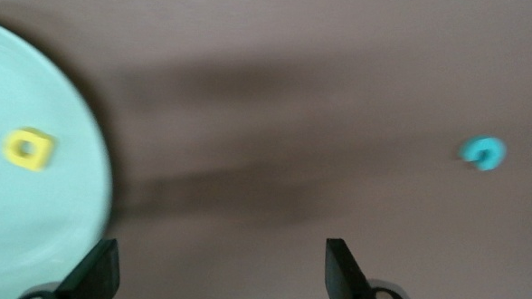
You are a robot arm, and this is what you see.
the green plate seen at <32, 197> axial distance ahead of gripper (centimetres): 6.5
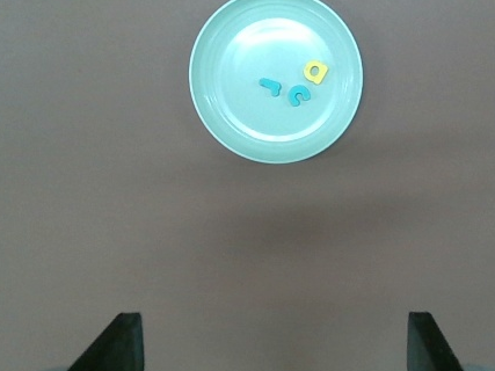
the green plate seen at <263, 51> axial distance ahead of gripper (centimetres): 37.3
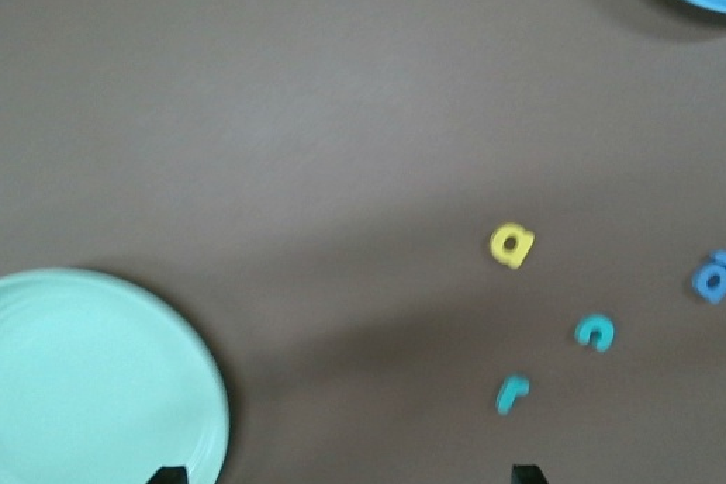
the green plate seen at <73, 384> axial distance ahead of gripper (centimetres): 19.2
